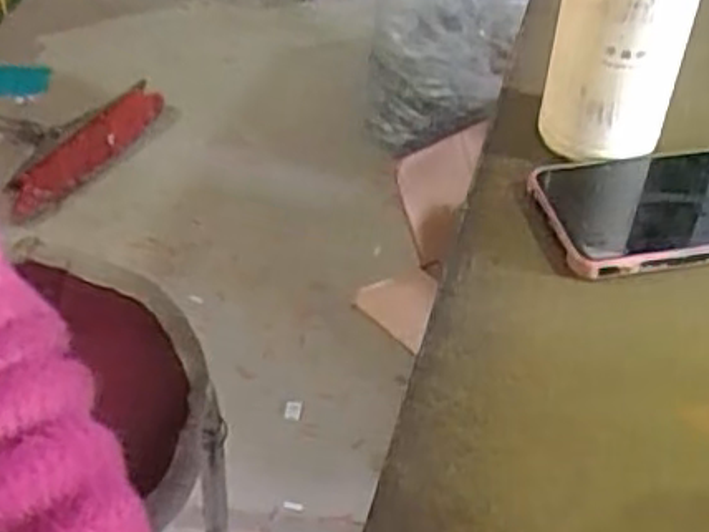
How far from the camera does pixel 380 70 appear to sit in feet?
5.42

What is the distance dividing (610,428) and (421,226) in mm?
875

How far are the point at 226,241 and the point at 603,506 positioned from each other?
46.38 inches

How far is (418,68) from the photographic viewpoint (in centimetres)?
153.6

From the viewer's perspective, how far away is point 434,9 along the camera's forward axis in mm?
1592

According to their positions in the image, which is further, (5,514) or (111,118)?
(111,118)

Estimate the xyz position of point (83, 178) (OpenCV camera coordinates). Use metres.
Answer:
(-0.441, -0.144, 1.557)

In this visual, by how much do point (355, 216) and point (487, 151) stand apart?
102.1 cm

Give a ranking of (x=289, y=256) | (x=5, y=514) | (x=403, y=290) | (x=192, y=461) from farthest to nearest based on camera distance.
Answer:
(x=289, y=256), (x=403, y=290), (x=192, y=461), (x=5, y=514)

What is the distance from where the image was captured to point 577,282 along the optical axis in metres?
0.45

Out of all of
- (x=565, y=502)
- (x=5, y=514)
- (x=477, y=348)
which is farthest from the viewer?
(x=477, y=348)

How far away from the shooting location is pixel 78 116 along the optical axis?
1.64m

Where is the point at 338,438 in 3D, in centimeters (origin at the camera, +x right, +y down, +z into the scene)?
(-2.0, 22.3, 121.8)

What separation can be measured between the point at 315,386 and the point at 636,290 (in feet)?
2.77

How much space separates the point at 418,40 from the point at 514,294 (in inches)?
49.00

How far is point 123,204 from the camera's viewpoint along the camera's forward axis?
1.49 metres

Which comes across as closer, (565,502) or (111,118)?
(565,502)

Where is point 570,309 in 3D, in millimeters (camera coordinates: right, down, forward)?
(102, 20, 435)

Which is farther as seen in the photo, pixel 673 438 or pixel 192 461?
pixel 192 461

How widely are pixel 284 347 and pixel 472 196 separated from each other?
34.14 inches

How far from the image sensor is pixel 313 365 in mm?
1272

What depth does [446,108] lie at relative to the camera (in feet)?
5.13

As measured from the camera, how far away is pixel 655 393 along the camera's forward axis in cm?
39.9
